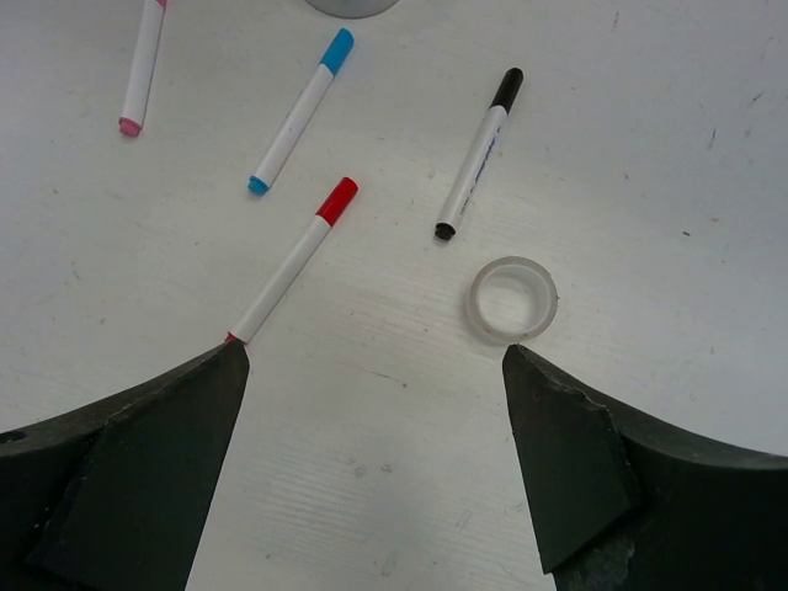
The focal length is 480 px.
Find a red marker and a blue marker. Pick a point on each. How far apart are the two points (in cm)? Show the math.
Red marker: pixel (329, 212), depth ≈ 29.1 cm
Blue marker: pixel (304, 107), depth ≈ 30.2 cm
Offset across the image ≈ 7.0 cm
Depth offset = 30.2 - 29.1 = 1.1 cm
Distance = sqrt(offset across the image^2 + depth offset^2) = sqrt(7.0^2 + 1.1^2) = 7.1 cm
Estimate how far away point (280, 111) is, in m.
0.310
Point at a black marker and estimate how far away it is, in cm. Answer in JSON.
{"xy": [458, 200], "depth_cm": 29.2}
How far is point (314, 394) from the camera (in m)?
0.281
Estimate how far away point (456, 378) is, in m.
0.284
